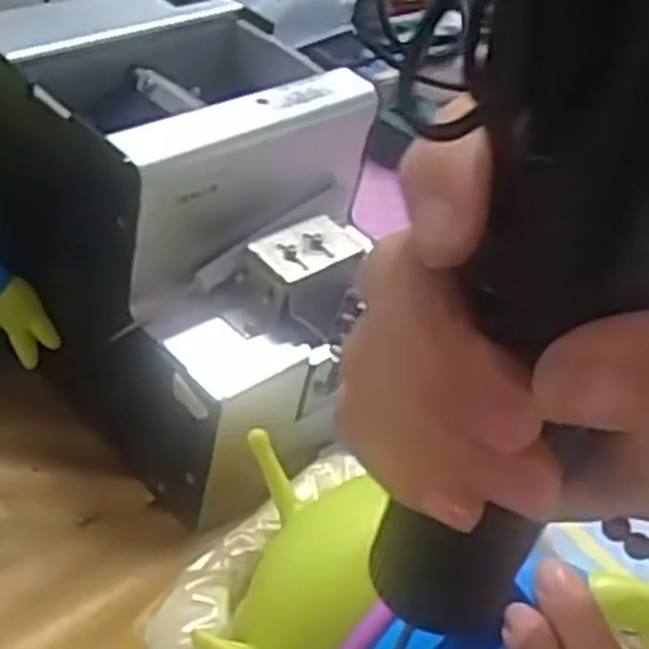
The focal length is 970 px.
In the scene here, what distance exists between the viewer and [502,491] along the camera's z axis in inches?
7.29

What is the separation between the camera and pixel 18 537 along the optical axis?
37.0 cm

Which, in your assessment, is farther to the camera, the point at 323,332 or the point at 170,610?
the point at 323,332

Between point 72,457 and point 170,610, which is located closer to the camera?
point 170,610

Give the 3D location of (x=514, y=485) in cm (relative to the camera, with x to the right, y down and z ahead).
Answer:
(3.5, 3.0, 18.4)

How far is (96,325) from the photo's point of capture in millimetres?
427

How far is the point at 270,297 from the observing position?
14.58 inches

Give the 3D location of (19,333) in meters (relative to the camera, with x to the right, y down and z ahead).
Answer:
(-0.130, 0.004, 0.402)

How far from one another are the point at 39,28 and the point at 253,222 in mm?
132

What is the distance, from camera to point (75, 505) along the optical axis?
1.264 feet

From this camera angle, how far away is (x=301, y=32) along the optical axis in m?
0.49

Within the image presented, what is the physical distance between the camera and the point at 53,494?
388 millimetres

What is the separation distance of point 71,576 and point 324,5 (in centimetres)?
29.7

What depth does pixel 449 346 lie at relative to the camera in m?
0.18

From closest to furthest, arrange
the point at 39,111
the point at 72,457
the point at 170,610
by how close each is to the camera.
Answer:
the point at 170,610
the point at 39,111
the point at 72,457

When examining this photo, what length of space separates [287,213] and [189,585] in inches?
6.16

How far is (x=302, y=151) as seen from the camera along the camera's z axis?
1.272 feet

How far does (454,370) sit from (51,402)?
0.28 m

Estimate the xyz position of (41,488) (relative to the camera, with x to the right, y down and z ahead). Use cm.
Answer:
(-11.6, 6.8, 38.8)

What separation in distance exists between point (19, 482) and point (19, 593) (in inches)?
2.07

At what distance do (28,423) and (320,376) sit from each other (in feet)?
0.43

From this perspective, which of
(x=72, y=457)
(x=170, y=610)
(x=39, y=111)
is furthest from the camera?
(x=72, y=457)
